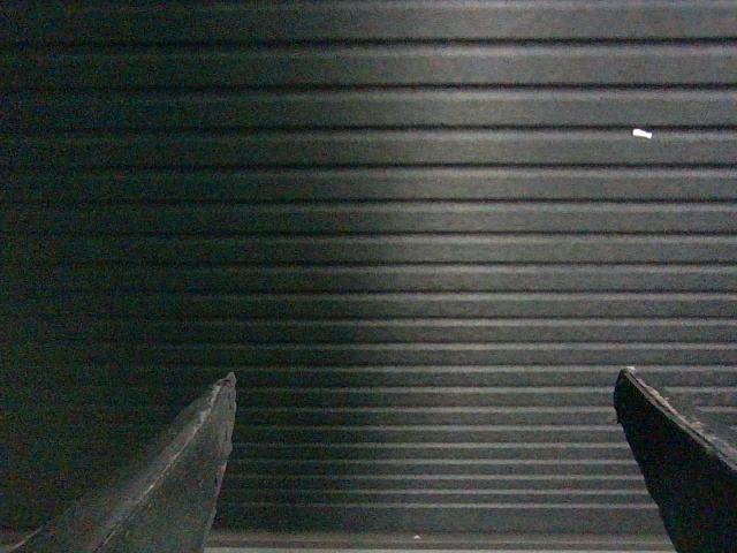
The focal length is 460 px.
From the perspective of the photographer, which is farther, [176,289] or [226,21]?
[176,289]

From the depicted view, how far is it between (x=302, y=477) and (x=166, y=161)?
30.1 cm

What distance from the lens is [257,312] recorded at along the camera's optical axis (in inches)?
13.22

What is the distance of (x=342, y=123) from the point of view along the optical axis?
269 mm

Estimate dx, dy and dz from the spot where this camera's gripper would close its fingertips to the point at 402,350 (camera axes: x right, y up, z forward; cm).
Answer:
(0.9, -2.6, 24.9)

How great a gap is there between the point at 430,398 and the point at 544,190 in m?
0.185

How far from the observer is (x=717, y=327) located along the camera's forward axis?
1.095 ft

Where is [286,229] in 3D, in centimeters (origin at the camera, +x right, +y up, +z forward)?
(-6.1, 3.7, 30.3)

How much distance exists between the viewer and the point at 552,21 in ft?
0.805

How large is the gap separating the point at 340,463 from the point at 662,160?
0.346m

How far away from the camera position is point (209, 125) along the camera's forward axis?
0.886 ft

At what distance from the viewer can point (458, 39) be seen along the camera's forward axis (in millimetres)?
248

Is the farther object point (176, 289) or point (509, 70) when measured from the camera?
point (176, 289)

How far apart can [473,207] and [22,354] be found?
35.4 centimetres

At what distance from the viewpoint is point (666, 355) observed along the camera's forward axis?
13.66 inches

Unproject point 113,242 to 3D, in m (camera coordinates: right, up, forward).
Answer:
(-0.178, 0.029, 0.308)

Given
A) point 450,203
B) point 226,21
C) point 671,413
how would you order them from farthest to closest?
point 450,203 > point 226,21 > point 671,413

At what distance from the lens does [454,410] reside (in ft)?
1.261

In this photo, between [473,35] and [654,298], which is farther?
[654,298]

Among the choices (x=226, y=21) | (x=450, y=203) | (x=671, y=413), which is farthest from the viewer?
(x=450, y=203)

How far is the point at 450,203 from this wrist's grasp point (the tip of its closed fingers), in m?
0.210

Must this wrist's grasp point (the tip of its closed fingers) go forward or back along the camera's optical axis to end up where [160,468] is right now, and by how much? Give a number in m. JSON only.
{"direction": "back", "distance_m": 0.028}

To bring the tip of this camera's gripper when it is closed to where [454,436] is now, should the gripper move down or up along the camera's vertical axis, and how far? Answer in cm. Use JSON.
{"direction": "down", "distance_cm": 10.8}

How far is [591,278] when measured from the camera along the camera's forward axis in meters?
0.322

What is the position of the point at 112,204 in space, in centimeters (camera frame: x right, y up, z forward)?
(-17.1, 5.2, 29.4)

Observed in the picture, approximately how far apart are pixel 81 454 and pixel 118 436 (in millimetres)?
44

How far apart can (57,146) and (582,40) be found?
1.015ft
